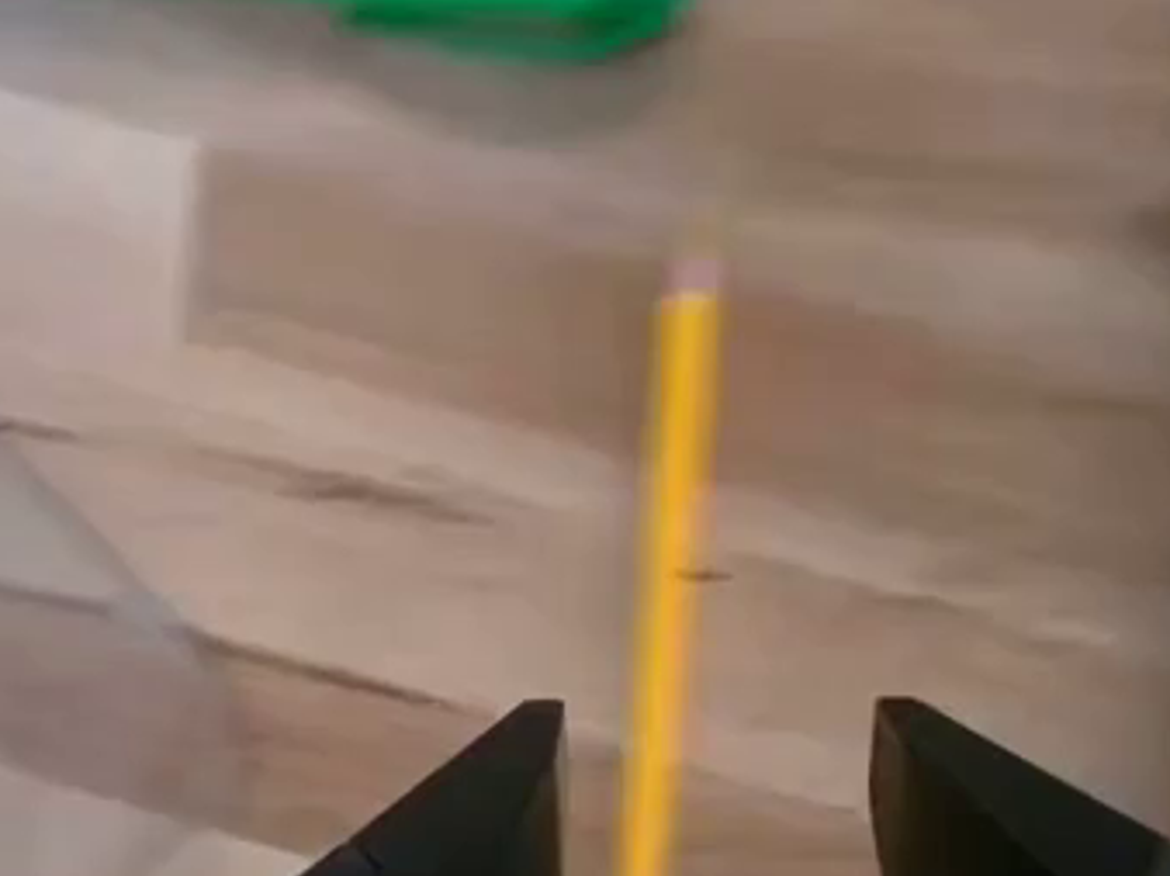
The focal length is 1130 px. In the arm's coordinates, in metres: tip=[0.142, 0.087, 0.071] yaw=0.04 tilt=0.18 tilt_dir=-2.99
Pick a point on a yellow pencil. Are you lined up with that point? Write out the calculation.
Yellow pencil: at (687, 354)
Where the gripper would land: (783, 467)
Gap right in the image ≈ -0.016 m
Gap up in the image ≈ 0.019 m
Image right, in the arm's axes = (cos(yaw), sin(yaw)) = (cos(0.04), sin(0.04)) = (0.999, 0.040)
Image up, in the arm's axes = (-sin(yaw), cos(yaw)) = (-0.040, 0.999)
Move = gap right × image right + gap up × image up = -0.016 × (0.999, 0.040) + 0.019 × (-0.040, 0.999) = (-0.017, 0.018) m
New position = tip + move = (0.142, 0.087) + (-0.017, 0.018) = (0.125, 0.105) m
Length of the move = √((-0.017)² + 0.018²) = 0.025 m
Lined up (within 0.02 m)? 0.025 ≥ 0.02, so no
